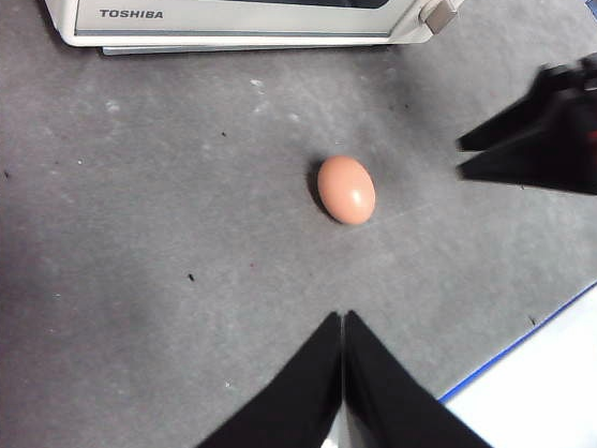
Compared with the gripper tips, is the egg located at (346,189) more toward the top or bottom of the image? Top.
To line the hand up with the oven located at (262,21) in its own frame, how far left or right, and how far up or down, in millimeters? Left: 66 mm, up: 73 mm.
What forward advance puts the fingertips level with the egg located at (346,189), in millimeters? About 254 mm.
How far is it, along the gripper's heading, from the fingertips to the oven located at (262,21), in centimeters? About 31.0 cm.
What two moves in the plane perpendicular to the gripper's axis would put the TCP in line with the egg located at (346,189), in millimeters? Right: 1 mm, down: 48 mm.
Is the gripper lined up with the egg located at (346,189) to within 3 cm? No.
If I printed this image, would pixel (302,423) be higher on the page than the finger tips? No.
